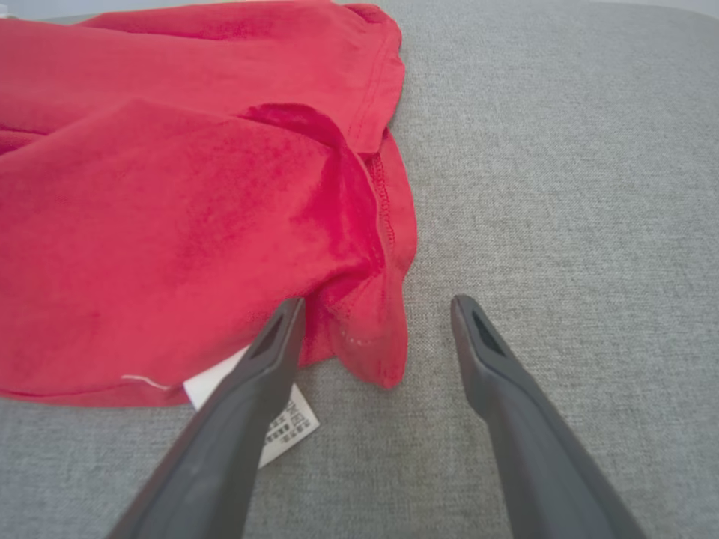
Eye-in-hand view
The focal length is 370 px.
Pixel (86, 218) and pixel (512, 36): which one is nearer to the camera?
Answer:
Pixel (86, 218).
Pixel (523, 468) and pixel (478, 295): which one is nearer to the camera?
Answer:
Pixel (523, 468).
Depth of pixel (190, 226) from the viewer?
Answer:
13.6 centimeters.
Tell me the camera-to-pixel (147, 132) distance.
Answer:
14.2 centimeters.
